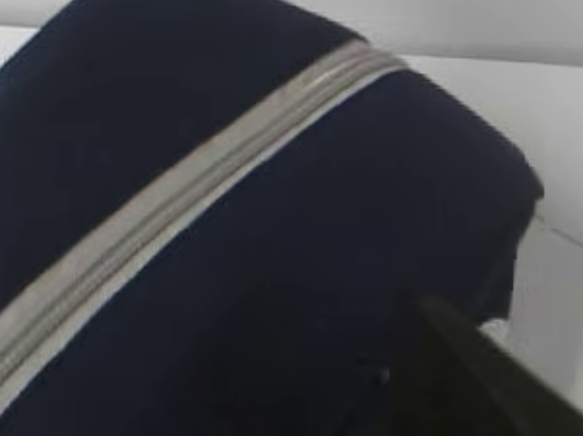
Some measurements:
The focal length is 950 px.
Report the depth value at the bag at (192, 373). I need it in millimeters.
173 millimeters.
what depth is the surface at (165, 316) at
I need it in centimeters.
17.7 centimeters.
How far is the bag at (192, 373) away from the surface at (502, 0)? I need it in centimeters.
29.8 centimeters.
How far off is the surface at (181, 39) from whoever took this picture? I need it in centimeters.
21.3 centimeters.
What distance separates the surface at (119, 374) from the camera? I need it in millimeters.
172 millimeters.
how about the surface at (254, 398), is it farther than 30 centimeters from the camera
Nope.
